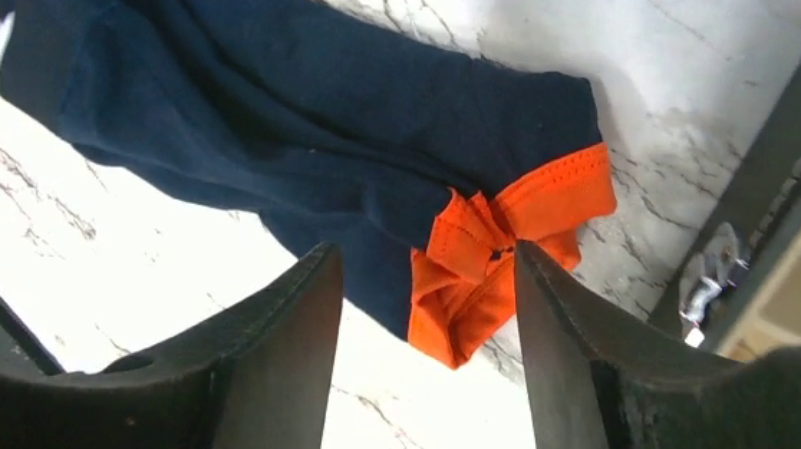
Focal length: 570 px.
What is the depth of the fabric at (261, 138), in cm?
19.6
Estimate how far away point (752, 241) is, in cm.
12.8
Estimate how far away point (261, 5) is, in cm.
18.5
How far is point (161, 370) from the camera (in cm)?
6.8
